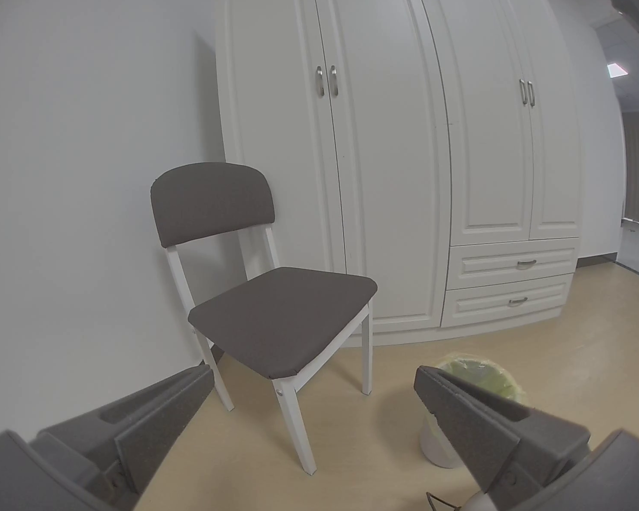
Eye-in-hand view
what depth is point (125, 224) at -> Approximately 20 in.
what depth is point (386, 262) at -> Approximately 32 in.
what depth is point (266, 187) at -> Approximately 29 in.
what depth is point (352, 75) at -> Approximately 24 in.
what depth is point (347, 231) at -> Approximately 31 in.
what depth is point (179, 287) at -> Approximately 20 in.
